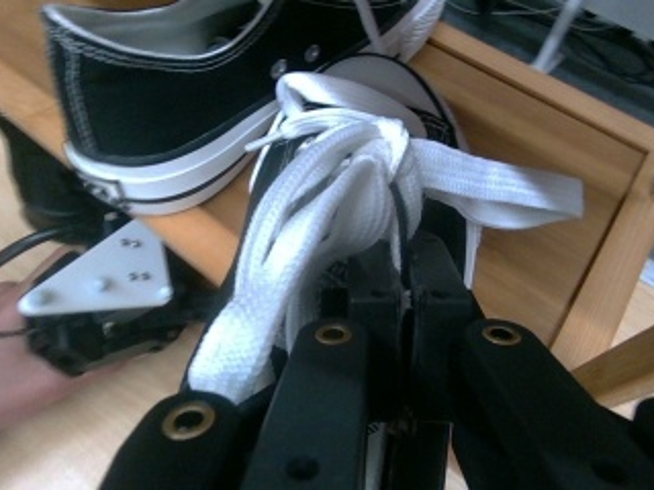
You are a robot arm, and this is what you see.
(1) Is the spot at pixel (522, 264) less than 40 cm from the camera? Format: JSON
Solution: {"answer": true}
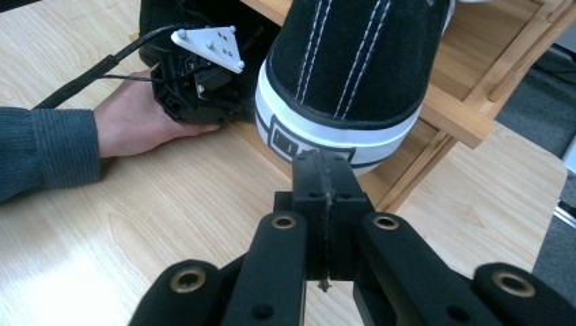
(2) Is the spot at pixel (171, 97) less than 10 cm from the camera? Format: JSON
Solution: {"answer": false}
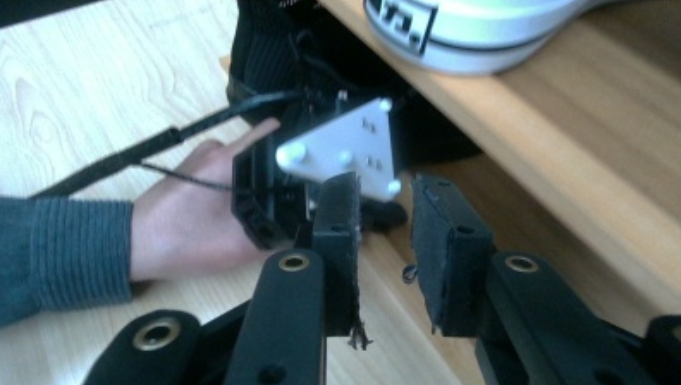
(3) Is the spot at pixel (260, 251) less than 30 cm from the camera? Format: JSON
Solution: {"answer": true}
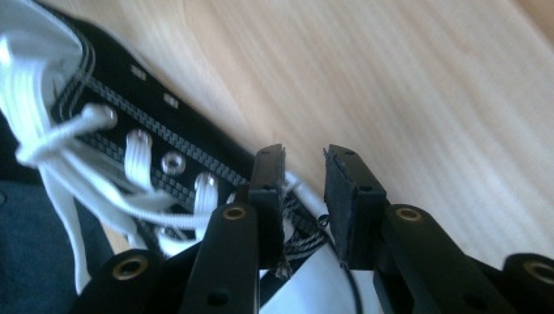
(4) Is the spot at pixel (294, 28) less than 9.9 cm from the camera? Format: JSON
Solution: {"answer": false}
